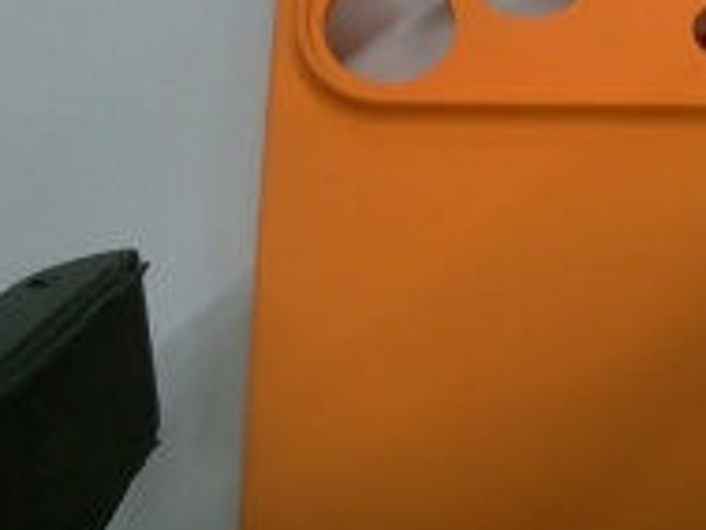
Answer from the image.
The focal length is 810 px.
[INFO] flat orange silicone phone case (x, y): (565, 322)
[INFO] real distance pixel (113, 237) to pixel (465, 50): 0.054 m
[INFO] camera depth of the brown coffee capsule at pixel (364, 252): No brown coffee capsule in this image
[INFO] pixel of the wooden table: Not in the image
